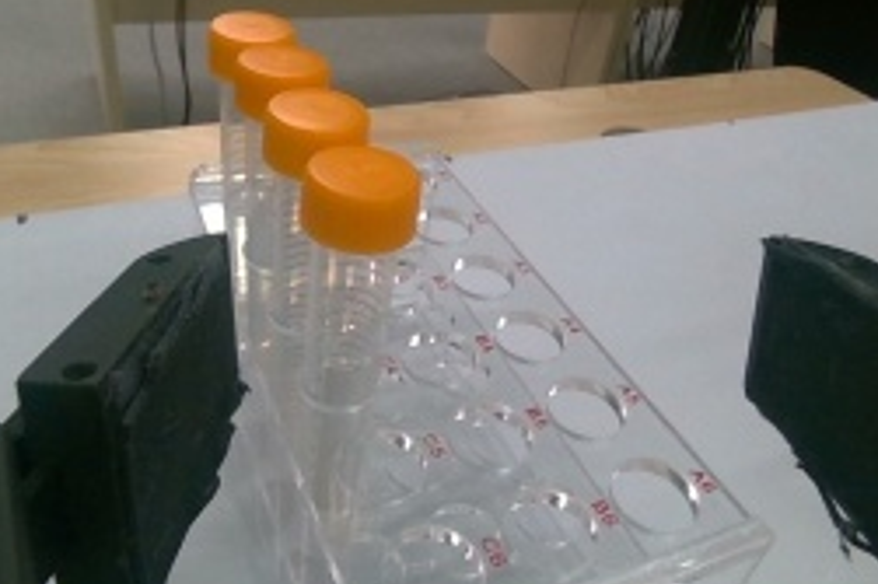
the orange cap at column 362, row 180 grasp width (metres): 0.020
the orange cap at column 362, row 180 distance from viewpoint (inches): 5.1
